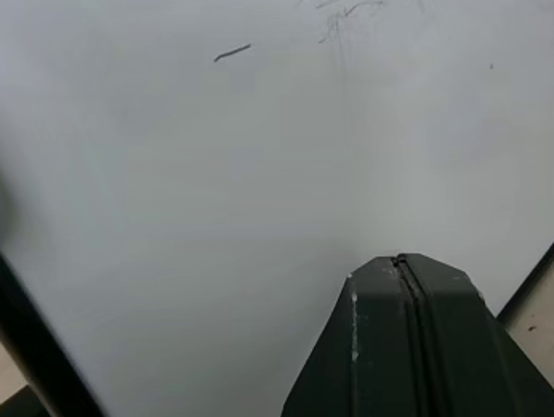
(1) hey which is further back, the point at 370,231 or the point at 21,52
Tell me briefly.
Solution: I think the point at 370,231.
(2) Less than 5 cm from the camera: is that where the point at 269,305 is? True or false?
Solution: False.
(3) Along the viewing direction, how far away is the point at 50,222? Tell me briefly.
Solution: Around 7.6 cm.
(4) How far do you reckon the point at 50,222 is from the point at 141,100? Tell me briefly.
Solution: 1.9 cm or so.
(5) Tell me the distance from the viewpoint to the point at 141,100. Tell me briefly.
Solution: 8.2 cm.
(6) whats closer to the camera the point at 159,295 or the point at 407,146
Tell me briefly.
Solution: Going with the point at 159,295.
